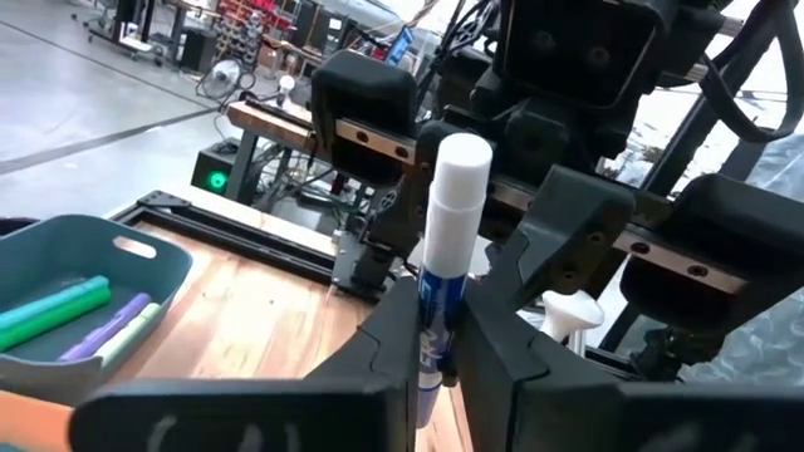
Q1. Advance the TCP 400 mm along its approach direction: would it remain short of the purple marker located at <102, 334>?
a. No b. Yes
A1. a

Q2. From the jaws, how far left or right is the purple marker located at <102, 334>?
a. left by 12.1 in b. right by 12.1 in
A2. a

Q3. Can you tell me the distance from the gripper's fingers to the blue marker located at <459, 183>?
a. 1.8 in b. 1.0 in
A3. a

